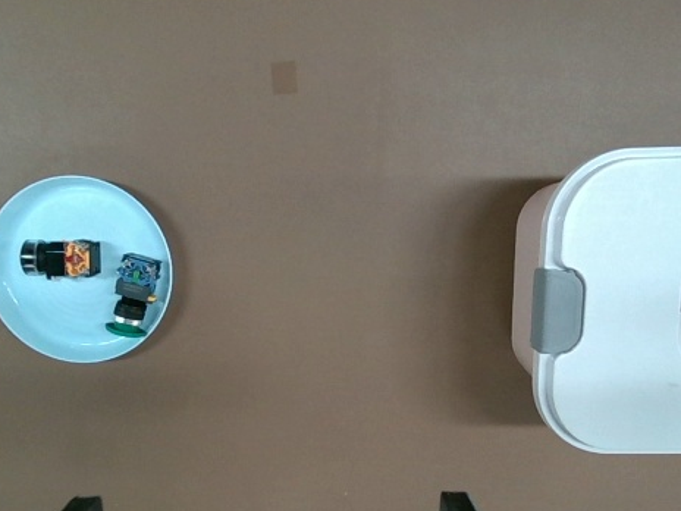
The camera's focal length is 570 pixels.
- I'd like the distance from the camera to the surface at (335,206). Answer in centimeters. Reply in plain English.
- The camera is 56.9 cm from the surface at (335,206).
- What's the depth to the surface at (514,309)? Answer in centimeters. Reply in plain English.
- I'd say 56.2 cm.
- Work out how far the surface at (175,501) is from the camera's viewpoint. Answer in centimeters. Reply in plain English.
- I'd say 59.2 cm.
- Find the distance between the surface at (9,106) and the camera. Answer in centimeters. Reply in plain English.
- About 54.1 cm from the camera.
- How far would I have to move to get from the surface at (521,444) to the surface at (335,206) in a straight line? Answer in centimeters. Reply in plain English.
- 32.1 cm or so.
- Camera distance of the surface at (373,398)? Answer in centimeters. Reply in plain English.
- Somewhere near 59.1 cm.
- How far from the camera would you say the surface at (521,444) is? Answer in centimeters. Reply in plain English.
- 60.5 cm.
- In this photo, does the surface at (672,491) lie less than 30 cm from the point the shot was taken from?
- no
